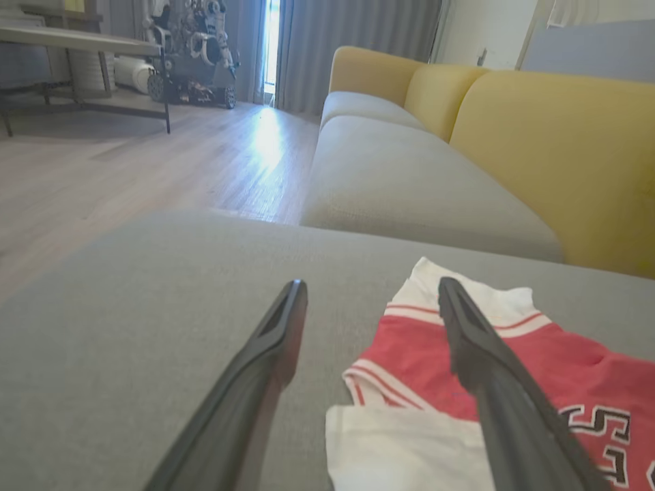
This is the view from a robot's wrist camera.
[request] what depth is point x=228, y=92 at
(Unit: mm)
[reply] 3097 millimetres.
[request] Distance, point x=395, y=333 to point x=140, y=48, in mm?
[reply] 2165 millimetres.
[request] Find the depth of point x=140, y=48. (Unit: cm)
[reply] 184.4 centimetres.
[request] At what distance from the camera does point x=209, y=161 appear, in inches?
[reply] 70.2 inches.
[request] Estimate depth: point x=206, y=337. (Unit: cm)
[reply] 26.5 centimetres.
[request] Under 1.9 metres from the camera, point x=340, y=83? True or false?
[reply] False.
